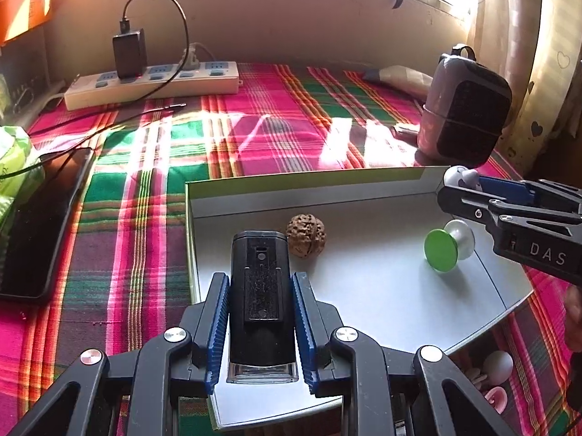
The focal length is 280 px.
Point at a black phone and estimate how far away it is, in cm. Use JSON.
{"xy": [36, 228], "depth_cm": 17.2}
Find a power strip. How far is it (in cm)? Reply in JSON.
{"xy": [152, 84], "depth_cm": 32.4}
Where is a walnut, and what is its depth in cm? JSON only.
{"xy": [306, 236], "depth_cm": 17.3}
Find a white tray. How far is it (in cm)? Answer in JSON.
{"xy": [483, 269], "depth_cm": 18.6}
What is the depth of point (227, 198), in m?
0.195
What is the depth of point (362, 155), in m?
0.279
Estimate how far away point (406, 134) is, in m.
0.319
